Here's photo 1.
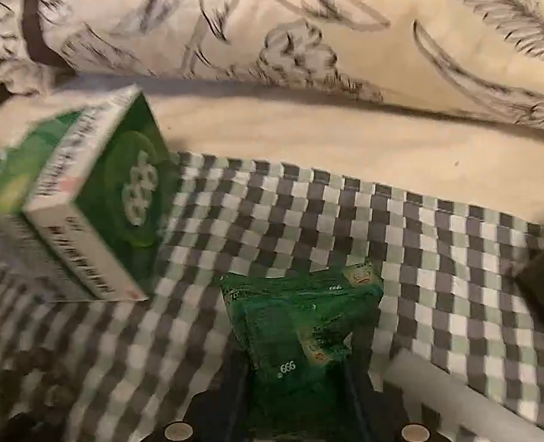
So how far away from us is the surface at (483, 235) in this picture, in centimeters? 17.9
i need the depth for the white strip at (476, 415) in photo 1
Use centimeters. 12.2
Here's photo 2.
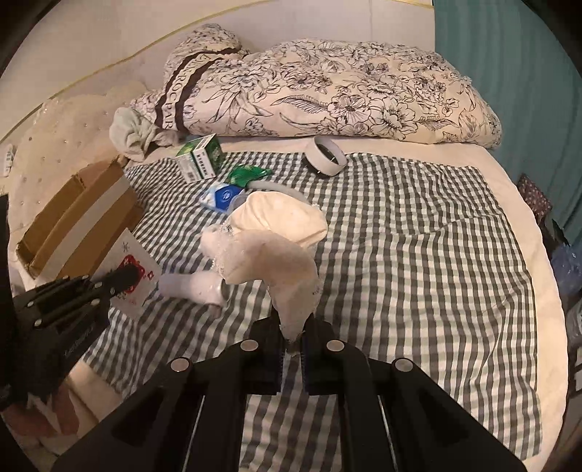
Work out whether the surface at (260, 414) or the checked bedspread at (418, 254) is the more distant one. checked bedspread at (418, 254)
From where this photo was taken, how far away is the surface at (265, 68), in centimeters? 47.4
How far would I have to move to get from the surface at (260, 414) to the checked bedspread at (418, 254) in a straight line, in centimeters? 26.6
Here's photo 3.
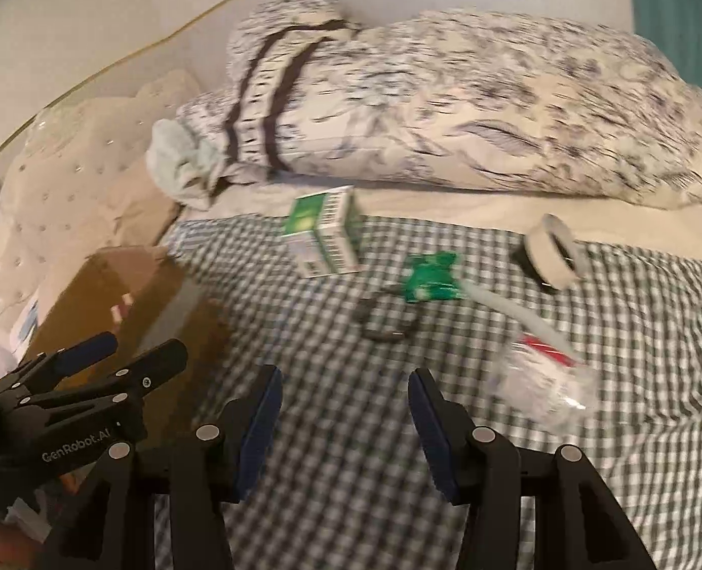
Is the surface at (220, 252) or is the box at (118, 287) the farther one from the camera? surface at (220, 252)
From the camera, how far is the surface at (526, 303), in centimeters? 29.4
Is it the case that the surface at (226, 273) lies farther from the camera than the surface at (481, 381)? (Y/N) Y
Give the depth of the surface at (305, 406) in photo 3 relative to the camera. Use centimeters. 28.2
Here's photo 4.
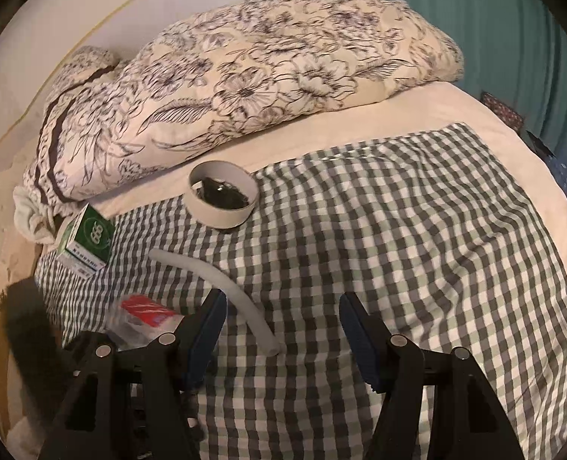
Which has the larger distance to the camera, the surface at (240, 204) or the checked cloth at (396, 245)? surface at (240, 204)
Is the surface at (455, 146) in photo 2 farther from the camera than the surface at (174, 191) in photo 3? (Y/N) N
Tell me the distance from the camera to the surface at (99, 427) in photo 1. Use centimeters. 13.9
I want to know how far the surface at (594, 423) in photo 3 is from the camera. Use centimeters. 19.2
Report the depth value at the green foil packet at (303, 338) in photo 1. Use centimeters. 11.2
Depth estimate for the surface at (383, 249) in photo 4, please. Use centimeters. 19.2
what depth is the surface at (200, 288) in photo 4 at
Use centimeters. 22.4
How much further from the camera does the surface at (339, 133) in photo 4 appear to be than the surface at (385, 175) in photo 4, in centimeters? 9.6
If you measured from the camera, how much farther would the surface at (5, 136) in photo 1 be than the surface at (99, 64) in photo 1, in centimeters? 8.9
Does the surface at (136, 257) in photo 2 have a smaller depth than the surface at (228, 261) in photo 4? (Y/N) Y
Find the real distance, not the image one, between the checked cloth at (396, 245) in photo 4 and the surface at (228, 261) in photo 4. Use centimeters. 16.5
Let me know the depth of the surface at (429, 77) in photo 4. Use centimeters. 31.8
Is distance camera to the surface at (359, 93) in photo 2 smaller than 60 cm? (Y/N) Y
